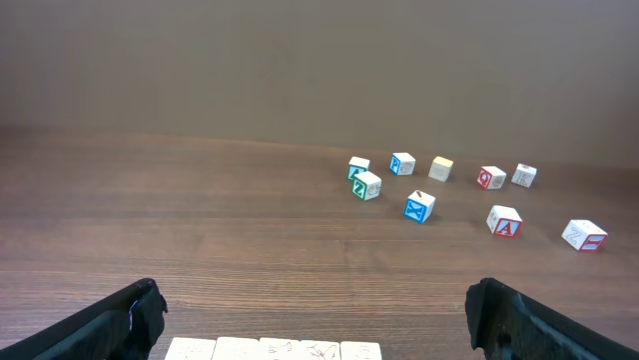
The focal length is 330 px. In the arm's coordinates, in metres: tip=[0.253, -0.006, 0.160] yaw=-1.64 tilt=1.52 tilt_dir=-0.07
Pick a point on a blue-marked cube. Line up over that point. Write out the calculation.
Blue-marked cube: at (420, 203)
Where the gripper would land: below the picture
Offset right in the picture: about 0.150 m
Offset up in the picture: about 0.296 m
Picture right, in the arm's axes = (cos(yaw), sin(yaw)) = (cos(-1.64), sin(-1.64)) = (-0.069, -0.998)
Picture up, in the arm's axes = (-sin(yaw), cos(yaw)) = (0.998, -0.069)
Move = offset right * picture right + offset up * picture up = 0.150 * (-0.069, -0.998) + 0.296 * (0.998, -0.069) = (0.285, -0.170) m
New position = tip + move = (0.253, -0.006) + (0.285, -0.170) = (0.538, -0.176) m
Length of the move = sqrt(0.285^2 + (-0.170)^2) = 0.332 m
Lined up before moving (within 0.02 m)? 0.332 >= 0.02, so no
